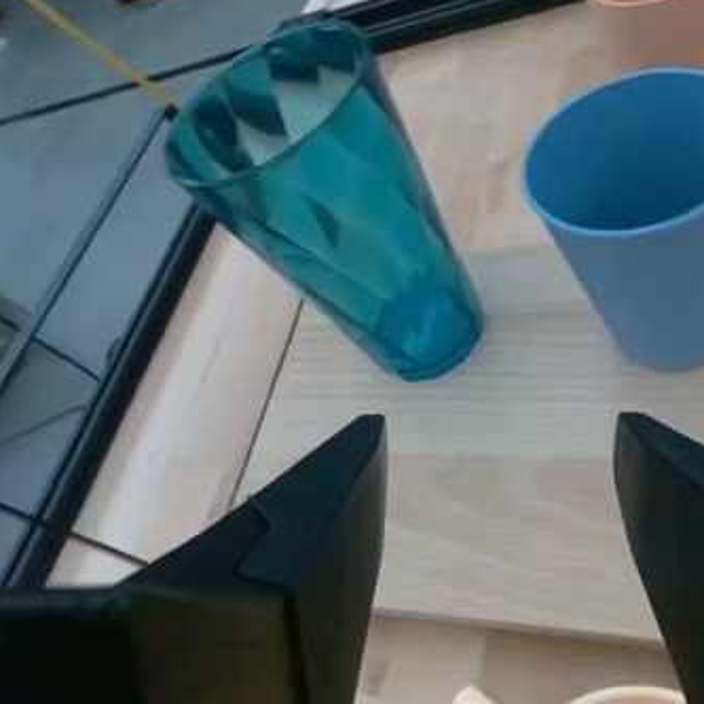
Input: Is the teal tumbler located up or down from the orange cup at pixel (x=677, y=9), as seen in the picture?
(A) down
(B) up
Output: (A)
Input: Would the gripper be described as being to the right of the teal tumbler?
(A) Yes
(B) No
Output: (A)
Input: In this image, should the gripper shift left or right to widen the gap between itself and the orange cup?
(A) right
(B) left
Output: (B)
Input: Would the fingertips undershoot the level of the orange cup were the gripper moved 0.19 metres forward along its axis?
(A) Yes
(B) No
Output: (A)
